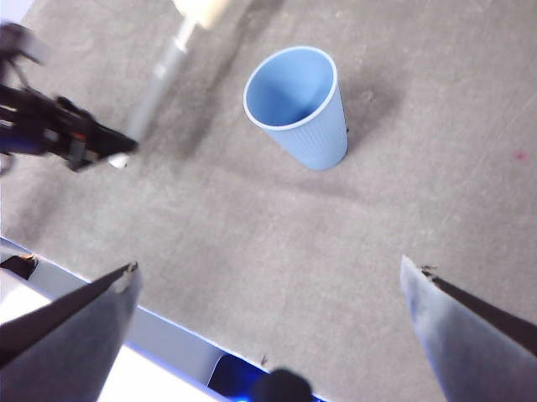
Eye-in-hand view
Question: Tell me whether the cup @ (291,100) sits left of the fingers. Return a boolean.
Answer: False

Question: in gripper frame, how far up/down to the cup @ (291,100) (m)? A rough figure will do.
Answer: The gripper should go 0.03 m up.

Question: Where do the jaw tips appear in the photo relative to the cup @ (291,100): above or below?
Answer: The jaw tips appear below the cup @ (291,100) in the photo.

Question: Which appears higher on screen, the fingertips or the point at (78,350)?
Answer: The fingertips are higher in the photo.

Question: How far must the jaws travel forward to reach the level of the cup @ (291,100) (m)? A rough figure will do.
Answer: Roughly 0.27 m ahead of the tips.

